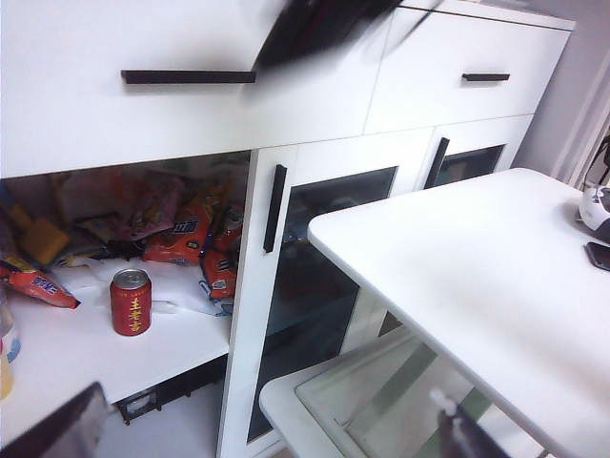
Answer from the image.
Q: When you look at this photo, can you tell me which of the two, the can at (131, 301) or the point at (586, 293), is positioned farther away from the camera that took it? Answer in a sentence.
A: Of the two, the can at (131, 301) and the point at (586, 293), the farther is the can at (131, 301).
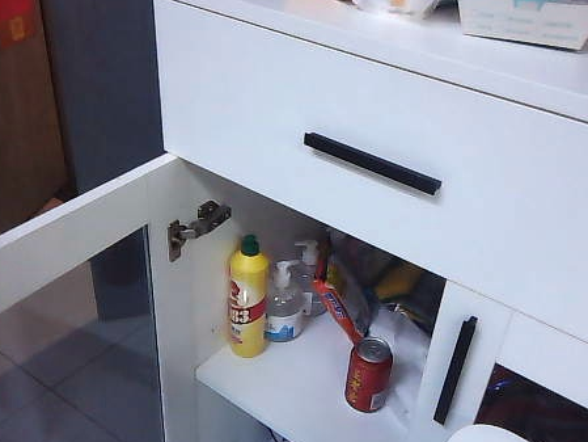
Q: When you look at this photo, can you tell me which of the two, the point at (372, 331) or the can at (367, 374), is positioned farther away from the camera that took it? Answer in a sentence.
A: Of the two, the point at (372, 331) and the can at (367, 374), the farther is the point at (372, 331).
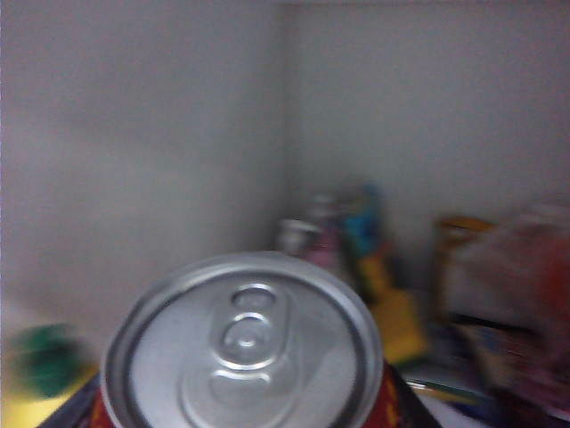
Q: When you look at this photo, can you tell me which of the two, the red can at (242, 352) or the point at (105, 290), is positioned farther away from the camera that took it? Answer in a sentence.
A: Of the two, the red can at (242, 352) and the point at (105, 290), the farther is the point at (105, 290).
